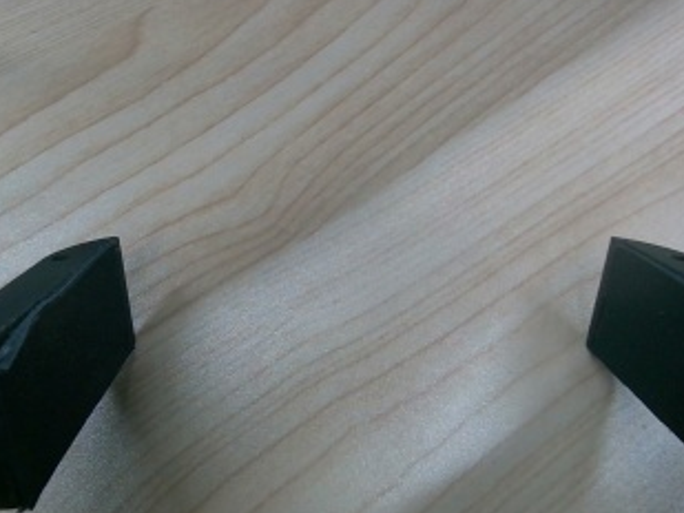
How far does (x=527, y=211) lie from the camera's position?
0.397 ft

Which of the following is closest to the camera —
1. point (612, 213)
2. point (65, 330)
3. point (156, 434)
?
point (65, 330)

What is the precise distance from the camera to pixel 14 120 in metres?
0.122

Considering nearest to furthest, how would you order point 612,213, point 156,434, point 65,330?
point 65,330 → point 156,434 → point 612,213

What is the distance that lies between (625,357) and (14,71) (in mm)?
163

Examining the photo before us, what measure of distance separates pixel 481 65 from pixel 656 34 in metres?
0.058

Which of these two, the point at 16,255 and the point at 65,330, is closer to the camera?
the point at 65,330

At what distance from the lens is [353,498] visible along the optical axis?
0.092 meters

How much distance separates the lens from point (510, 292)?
11.1 cm

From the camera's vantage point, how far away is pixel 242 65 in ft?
0.441

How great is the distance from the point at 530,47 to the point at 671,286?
95 mm

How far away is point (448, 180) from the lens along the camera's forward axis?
0.123m

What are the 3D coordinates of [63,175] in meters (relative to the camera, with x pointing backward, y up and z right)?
(-0.116, 0.020, -0.070)

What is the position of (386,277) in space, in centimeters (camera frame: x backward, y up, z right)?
(-11.1, -0.5, 1.0)

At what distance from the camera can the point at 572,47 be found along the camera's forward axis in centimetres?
14.6

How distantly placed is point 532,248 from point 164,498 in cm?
9.6

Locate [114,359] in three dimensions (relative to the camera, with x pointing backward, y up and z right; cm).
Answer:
(-7.9, -1.7, -3.9)

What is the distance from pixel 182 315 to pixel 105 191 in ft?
0.127

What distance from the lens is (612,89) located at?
0.458ft

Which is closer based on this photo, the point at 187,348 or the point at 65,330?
the point at 65,330

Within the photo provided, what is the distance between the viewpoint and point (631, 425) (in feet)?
0.331

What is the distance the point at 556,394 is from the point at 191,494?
3.01 inches

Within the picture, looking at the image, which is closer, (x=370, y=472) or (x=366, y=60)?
(x=370, y=472)
